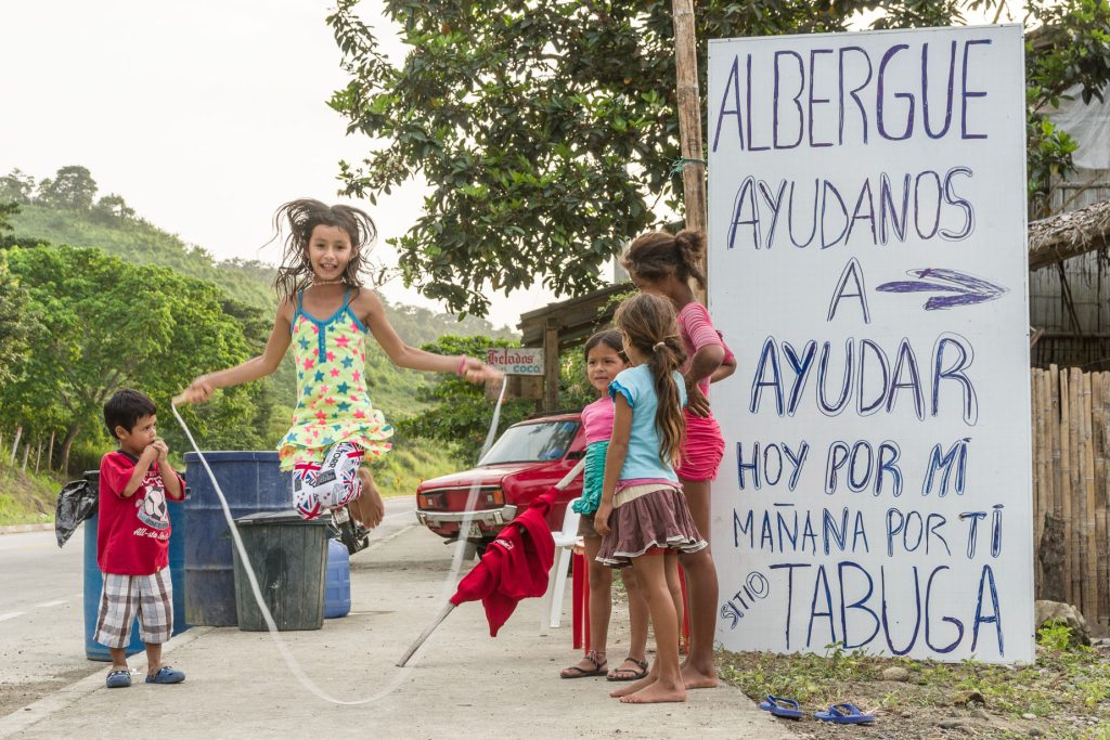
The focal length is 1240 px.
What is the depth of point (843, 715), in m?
5.05
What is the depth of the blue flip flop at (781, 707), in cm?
514.8
